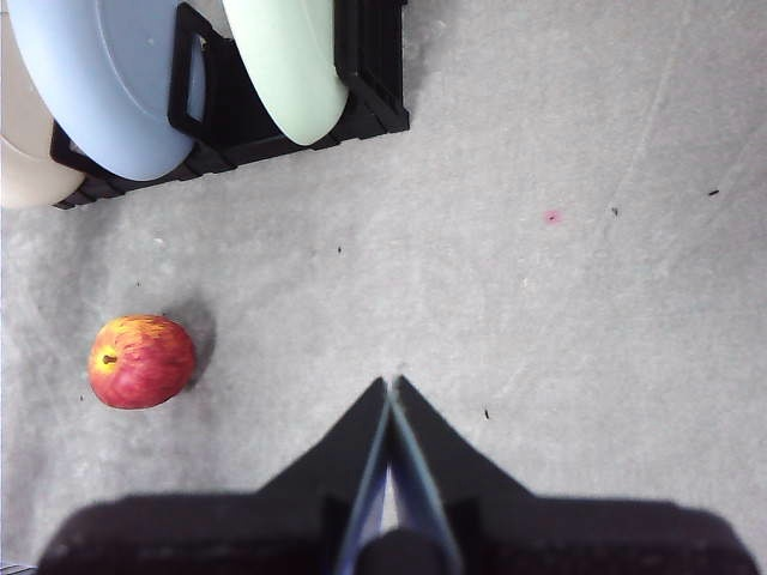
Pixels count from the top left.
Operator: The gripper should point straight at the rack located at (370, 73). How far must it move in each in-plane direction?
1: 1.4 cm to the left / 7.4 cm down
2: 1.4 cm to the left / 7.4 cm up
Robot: 2
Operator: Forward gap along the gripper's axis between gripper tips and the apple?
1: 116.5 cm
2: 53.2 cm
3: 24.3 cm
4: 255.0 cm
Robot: 3
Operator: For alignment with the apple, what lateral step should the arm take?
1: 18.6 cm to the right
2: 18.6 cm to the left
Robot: 2
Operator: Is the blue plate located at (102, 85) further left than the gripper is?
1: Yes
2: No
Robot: 1
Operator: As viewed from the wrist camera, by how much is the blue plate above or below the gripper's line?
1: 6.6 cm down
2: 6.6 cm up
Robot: 2
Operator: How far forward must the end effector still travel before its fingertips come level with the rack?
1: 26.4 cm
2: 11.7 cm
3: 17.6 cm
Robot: 1
